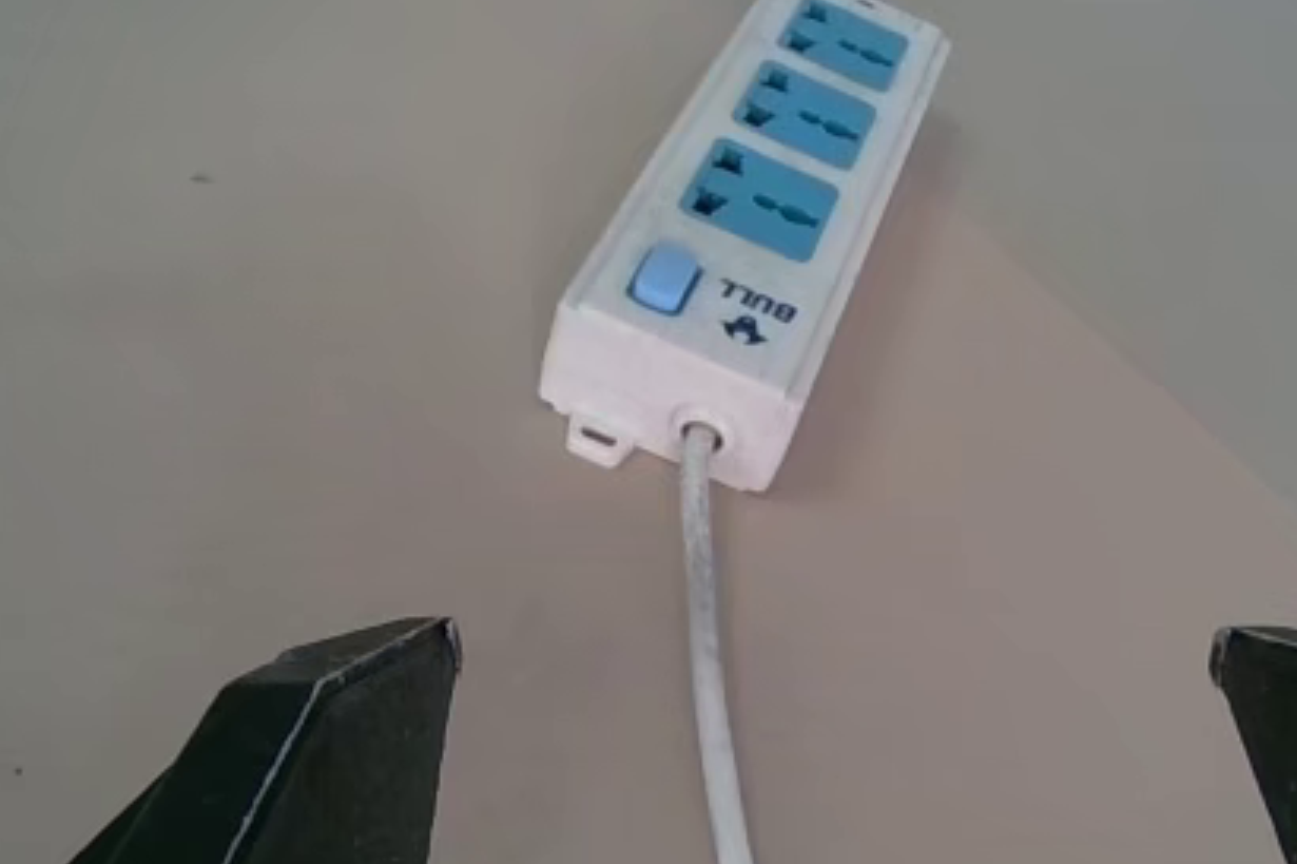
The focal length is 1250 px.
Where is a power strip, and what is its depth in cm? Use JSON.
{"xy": [700, 314], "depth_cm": 27.3}
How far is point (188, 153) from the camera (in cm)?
32.9
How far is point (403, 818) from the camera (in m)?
0.091
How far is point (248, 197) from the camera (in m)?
0.326
